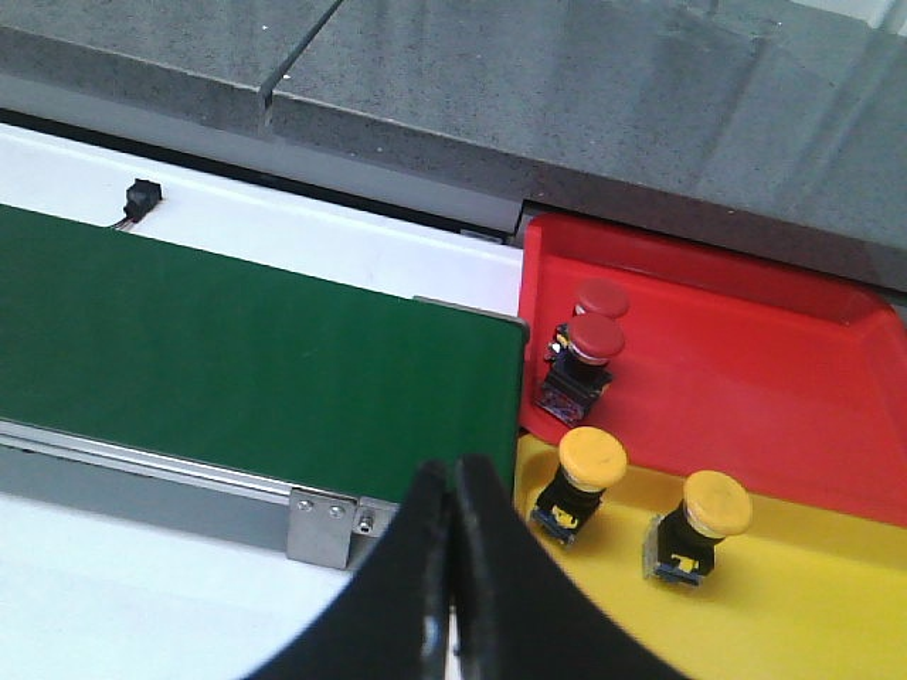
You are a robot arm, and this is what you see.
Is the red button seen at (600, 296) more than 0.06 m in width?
no
